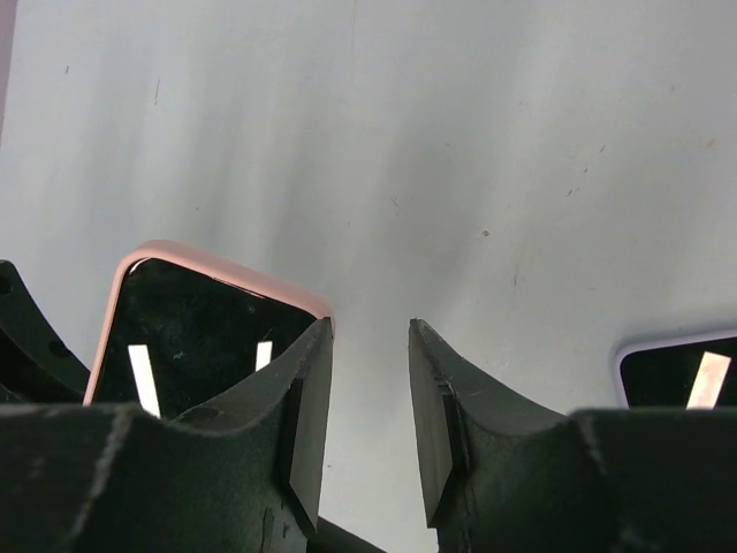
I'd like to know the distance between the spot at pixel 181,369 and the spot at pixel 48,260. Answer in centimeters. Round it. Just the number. 45
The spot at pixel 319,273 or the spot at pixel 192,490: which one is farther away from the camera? spot at pixel 319,273
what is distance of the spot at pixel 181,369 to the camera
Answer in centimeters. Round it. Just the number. 16
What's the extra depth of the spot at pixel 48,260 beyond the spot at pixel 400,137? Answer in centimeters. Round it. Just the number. 17
